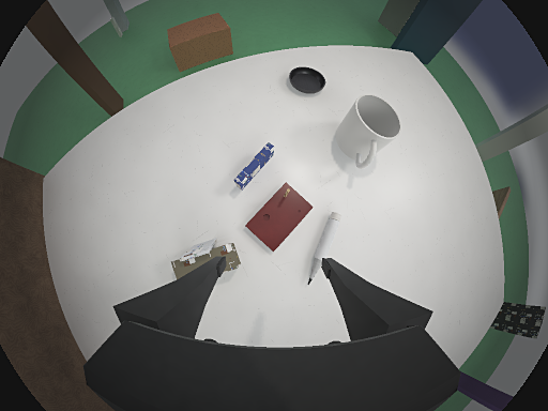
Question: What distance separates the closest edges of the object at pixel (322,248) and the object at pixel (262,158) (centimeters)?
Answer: about 13.6 centimeters

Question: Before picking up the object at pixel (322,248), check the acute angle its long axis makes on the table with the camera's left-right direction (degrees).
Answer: about 66°

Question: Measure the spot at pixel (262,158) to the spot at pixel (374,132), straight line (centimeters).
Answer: about 17.4 centimeters

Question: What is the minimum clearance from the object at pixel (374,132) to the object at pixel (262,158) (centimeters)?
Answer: about 12.5 centimeters

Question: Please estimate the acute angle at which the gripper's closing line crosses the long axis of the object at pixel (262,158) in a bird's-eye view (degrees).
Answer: about 52°

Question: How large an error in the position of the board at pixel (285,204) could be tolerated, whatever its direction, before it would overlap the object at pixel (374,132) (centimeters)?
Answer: about 10.1 centimeters

